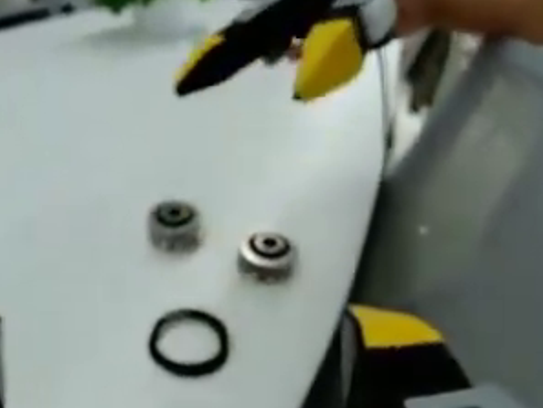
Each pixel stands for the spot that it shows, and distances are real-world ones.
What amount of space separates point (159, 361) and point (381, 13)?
23.0cm

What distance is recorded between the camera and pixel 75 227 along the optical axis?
0.283 meters

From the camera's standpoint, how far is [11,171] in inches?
13.03

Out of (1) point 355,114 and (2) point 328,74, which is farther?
(1) point 355,114

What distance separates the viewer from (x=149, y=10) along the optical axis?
829mm

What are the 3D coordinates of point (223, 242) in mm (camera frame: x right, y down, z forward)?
(-36, 30, 298)

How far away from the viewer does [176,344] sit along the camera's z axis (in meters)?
0.217

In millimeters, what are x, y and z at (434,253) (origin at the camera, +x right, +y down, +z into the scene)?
(125, 40, 277)

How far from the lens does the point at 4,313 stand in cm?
20.1

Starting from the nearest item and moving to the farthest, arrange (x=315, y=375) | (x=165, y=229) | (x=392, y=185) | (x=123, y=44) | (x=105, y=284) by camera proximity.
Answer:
1. (x=315, y=375)
2. (x=105, y=284)
3. (x=165, y=229)
4. (x=392, y=185)
5. (x=123, y=44)

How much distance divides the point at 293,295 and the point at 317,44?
16.1cm

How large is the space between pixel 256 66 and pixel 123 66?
9.98 inches

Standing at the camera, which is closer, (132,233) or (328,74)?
(328,74)

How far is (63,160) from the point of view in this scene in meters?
0.361

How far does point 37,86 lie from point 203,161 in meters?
0.368

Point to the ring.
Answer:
[187,344]

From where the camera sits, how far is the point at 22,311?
208 mm

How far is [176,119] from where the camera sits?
0.472 meters
